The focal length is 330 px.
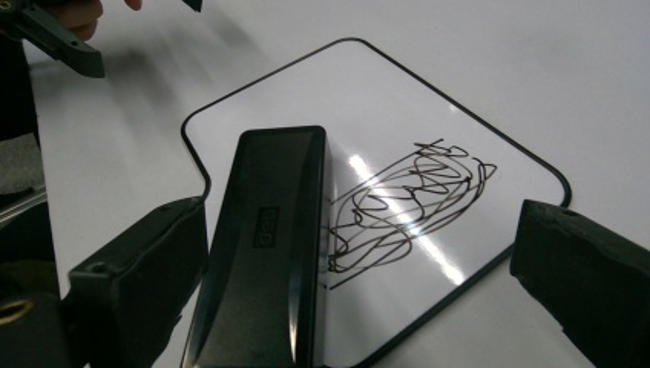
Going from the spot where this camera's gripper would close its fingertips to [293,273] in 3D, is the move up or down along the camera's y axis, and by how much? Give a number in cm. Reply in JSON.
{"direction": "down", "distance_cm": 3.0}

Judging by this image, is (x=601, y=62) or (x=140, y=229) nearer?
(x=140, y=229)

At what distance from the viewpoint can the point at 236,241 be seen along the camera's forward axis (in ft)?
0.484

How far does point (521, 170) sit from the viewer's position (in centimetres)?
18.2

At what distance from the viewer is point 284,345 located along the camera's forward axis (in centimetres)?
12.0

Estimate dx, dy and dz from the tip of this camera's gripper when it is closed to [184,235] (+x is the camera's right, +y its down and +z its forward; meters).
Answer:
(-0.040, 0.005, -0.037)

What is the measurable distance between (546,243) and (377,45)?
233 millimetres

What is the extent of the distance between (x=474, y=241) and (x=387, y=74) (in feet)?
0.455

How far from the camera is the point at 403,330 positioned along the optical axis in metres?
0.144

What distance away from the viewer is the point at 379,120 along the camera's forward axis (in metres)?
0.219

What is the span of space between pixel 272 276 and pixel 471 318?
0.089m

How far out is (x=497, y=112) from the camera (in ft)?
0.699

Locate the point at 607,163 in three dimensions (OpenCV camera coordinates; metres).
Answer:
(0.156, -0.011, 0.182)

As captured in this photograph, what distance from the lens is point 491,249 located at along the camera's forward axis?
0.159m

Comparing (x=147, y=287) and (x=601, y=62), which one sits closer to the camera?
(x=147, y=287)

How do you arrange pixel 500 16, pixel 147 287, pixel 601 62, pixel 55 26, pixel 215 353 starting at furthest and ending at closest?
1. pixel 500 16
2. pixel 601 62
3. pixel 55 26
4. pixel 215 353
5. pixel 147 287

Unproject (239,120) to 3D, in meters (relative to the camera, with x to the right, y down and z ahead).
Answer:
(-0.060, -0.045, 0.238)

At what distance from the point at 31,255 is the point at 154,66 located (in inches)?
7.41

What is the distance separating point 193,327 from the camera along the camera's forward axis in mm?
128

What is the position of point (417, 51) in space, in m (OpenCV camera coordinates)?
(0.073, -0.104, 0.260)

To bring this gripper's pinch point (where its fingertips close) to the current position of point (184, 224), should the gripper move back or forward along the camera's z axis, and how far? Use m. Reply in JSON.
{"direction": "back", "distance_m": 0.037}

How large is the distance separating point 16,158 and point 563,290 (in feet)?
5.720

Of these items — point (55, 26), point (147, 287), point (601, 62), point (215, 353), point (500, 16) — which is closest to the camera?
point (147, 287)

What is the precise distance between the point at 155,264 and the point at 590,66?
28.6 cm

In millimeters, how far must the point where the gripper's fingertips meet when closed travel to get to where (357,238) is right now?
65

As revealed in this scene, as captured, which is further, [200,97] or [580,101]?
[200,97]

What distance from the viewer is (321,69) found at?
0.259 m
